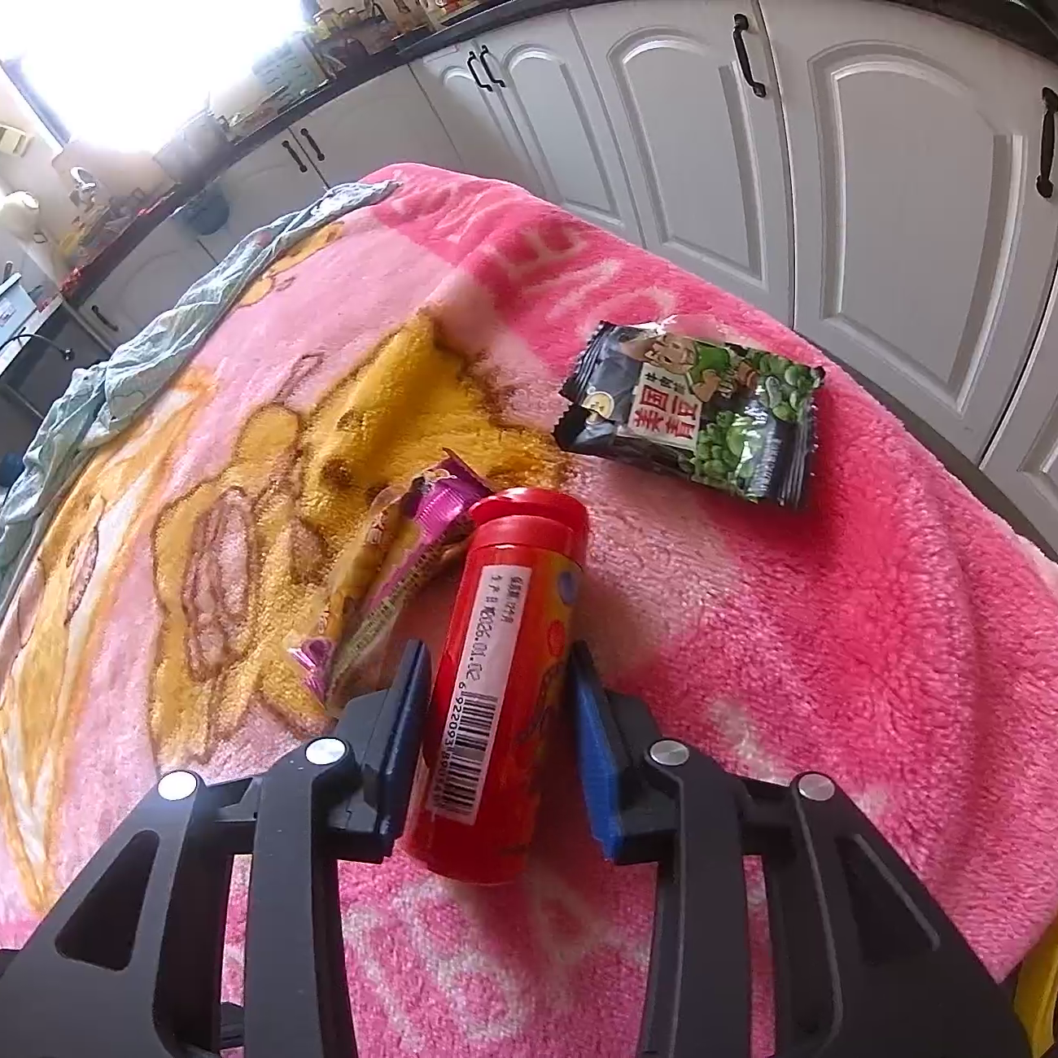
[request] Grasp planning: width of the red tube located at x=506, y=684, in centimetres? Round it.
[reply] Best guess: 3 cm.
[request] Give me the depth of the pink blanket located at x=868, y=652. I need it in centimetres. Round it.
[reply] Roughly 9 cm.
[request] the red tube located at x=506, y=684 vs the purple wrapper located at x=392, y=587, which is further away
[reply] The purple wrapper is the more distant one.
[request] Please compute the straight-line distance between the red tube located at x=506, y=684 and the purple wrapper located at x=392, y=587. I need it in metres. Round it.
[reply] About 0.05 m, straight-line.
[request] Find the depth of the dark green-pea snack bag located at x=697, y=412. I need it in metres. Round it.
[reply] Around 0.13 m.
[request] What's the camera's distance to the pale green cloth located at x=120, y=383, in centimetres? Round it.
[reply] 36 cm from the camera.
